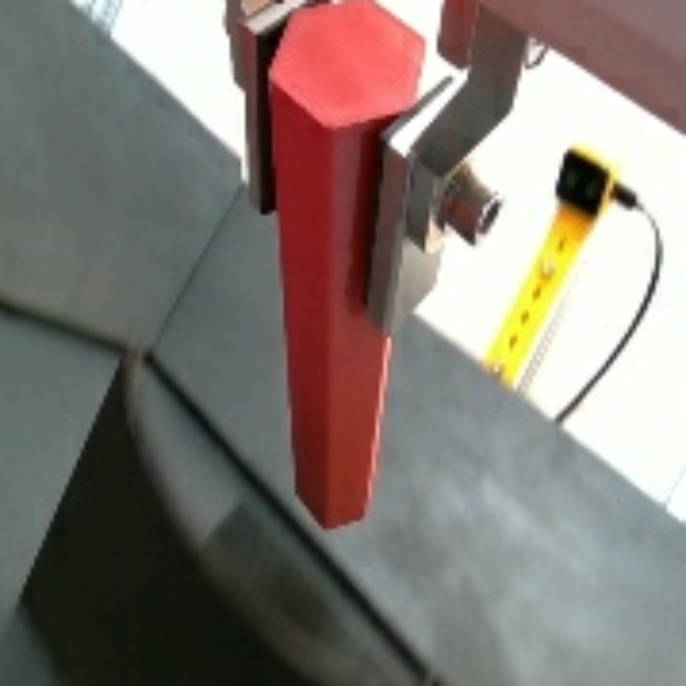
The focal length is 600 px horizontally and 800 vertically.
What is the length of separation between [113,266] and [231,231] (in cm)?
15.3

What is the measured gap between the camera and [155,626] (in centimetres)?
16.7

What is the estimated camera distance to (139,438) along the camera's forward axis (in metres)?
0.18

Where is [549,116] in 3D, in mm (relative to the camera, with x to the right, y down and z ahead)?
(203, -167, 609)

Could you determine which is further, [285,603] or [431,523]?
[431,523]

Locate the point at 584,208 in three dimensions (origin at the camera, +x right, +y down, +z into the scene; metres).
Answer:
(0.211, -0.088, 0.542)

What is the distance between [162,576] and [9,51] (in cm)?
35.7

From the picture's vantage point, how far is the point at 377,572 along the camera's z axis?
1.264ft

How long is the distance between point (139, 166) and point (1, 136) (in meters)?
0.13

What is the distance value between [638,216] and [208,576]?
0.55m

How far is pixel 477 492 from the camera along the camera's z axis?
0.43 meters

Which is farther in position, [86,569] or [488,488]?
[488,488]

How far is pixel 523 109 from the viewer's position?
0.62m

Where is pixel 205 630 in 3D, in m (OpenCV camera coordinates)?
(-0.038, 0.059, 0.160)

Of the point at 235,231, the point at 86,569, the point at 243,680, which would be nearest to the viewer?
the point at 243,680

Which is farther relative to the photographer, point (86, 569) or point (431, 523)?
point (431, 523)

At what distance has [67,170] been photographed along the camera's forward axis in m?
0.43

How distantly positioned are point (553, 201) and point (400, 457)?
0.28m

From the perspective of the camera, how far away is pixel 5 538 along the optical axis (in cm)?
21.2

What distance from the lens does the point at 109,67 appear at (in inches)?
19.25

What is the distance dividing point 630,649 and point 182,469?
0.935 feet

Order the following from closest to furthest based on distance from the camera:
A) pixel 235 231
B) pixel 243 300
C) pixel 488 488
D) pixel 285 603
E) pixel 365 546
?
pixel 285 603 < pixel 365 546 < pixel 488 488 < pixel 243 300 < pixel 235 231

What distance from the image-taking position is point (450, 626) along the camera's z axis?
36.8 centimetres
